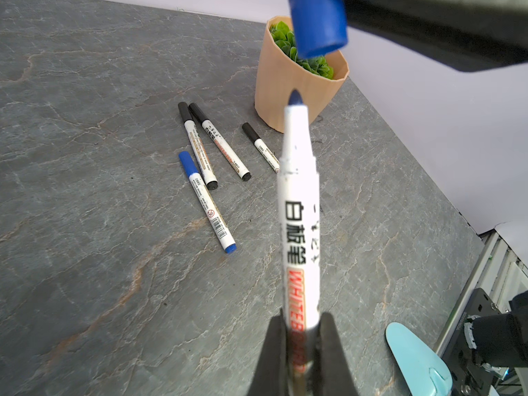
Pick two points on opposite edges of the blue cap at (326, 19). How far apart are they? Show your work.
True size ≈ 1.3 cm
Opposite edges: (293, 27), (346, 15)
Apparent size = sqrt((346 - 293)^2 + (27 - 15)^2) = 54 px
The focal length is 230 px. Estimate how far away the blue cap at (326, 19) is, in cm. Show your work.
Depth = focal length * true size / apparent size = 230 * 1.3 / 54 = 5.5 cm
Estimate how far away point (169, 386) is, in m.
0.198
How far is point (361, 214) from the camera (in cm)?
39.9
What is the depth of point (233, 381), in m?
0.218
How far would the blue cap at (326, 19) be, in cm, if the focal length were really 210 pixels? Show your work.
Depth = focal length * true size / apparent size = 210 * 1.3 / 54 = 5.1 cm
